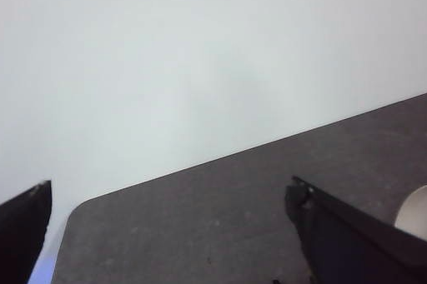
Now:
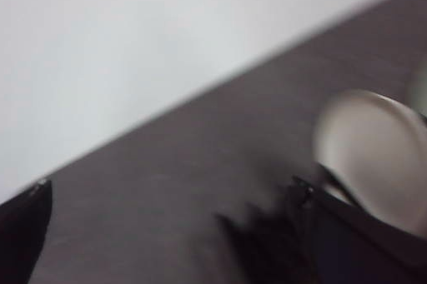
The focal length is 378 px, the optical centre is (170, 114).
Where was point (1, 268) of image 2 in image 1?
on the gripper
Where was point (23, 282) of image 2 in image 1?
on the gripper
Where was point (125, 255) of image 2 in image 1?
out of view
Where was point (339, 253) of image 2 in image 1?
on the gripper
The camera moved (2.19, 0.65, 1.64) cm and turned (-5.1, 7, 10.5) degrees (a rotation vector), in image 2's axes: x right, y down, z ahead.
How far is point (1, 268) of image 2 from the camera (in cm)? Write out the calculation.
In image 1: it moves with the camera, so can't triangulate
Depth ≈ 9.9 cm
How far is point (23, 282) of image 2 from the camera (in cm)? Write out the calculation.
In image 1: it moves with the camera, so can't triangulate
Depth ≈ 11.2 cm
